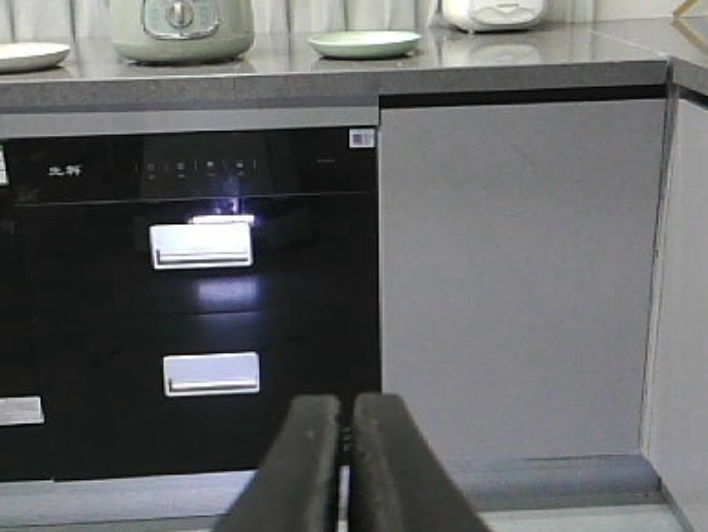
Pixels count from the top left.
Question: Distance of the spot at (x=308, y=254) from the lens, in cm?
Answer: 150.9 cm

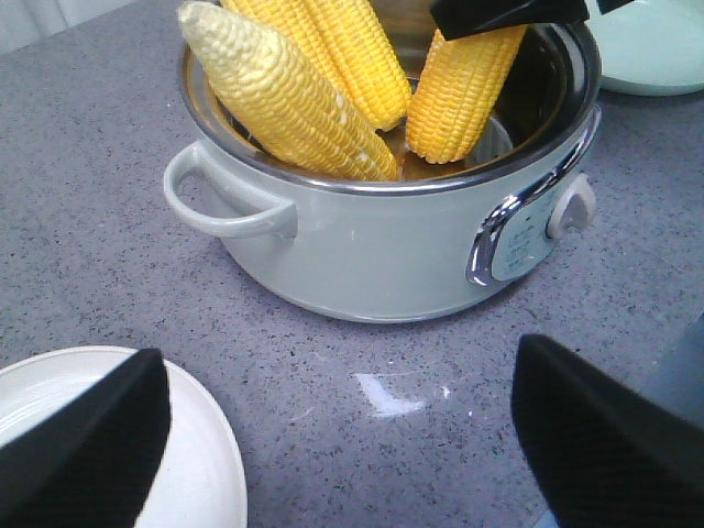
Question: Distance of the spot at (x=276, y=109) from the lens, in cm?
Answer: 23.4 cm

